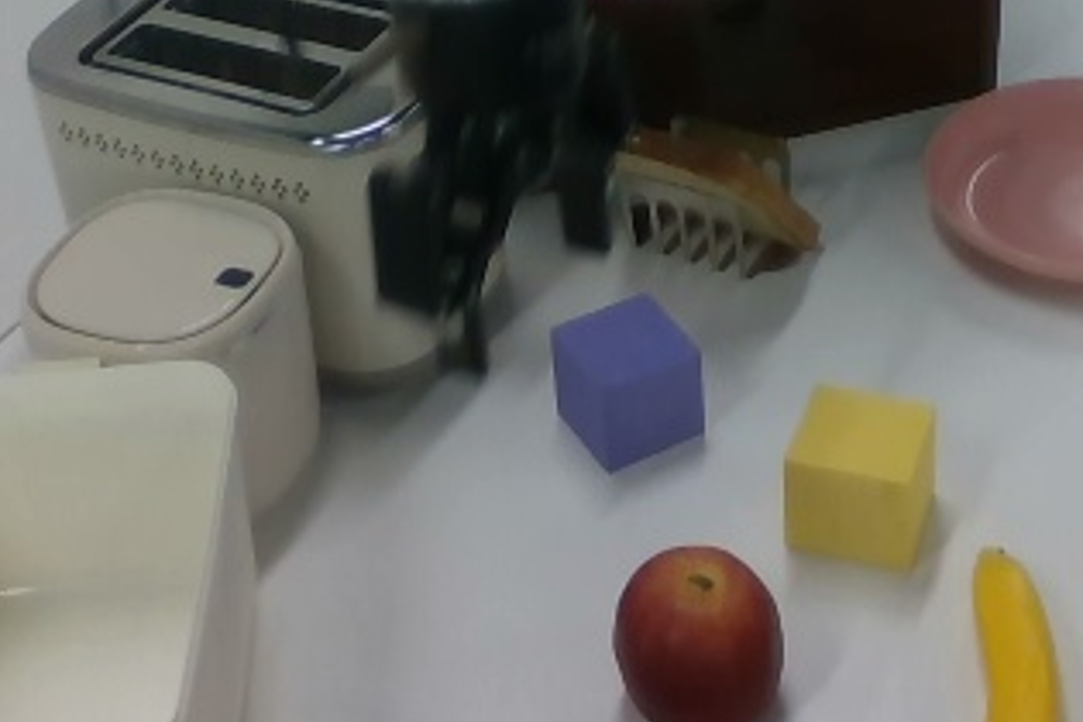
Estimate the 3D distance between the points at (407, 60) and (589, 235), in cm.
14.9
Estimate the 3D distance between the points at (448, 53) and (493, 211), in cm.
7.1
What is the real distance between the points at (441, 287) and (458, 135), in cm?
5.8
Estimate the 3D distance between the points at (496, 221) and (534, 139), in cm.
4.0
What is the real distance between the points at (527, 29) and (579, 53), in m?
0.03
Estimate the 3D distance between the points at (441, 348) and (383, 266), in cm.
5.2
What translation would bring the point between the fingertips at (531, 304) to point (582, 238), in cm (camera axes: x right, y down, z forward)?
2.2, -2.5, 2.7
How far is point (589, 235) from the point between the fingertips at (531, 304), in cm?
4.3
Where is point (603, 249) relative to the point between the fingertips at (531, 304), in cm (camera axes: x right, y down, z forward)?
3.1, -2.1, 2.2
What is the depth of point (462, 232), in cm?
81.3
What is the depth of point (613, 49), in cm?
86.3
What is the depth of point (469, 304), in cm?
81.4
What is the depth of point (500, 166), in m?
0.81
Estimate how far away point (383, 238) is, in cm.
79.3
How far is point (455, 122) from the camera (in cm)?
78.9
